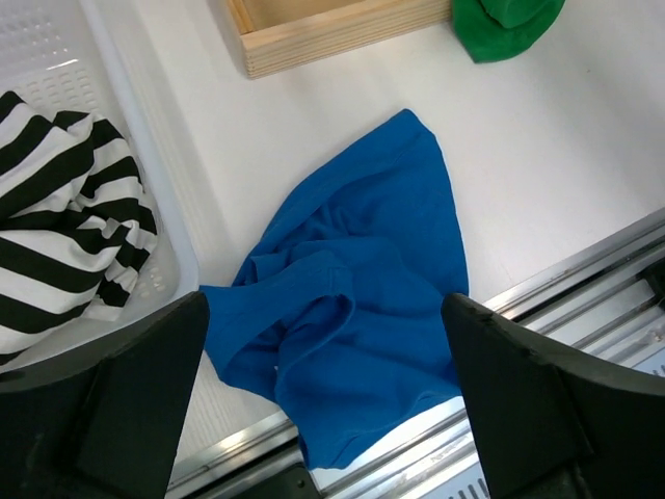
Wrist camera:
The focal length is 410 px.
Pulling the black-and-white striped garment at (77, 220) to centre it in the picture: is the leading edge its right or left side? Right.
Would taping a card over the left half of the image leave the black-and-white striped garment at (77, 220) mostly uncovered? No.
